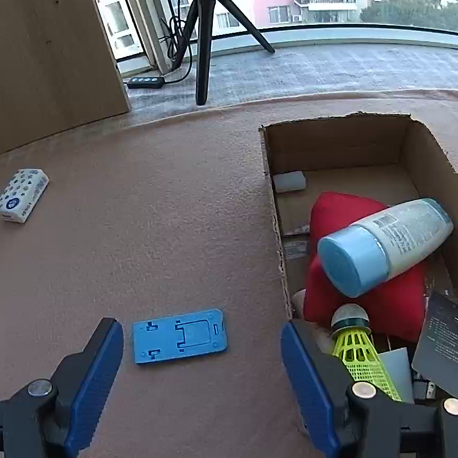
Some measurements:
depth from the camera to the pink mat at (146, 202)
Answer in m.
~0.34 meters
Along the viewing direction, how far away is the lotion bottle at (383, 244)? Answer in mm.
~175 millimeters
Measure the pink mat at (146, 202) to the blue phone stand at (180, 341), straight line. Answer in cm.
~16 centimeters
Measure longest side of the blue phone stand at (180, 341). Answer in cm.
~8 centimeters
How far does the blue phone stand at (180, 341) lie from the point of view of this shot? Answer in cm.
~25 centimeters
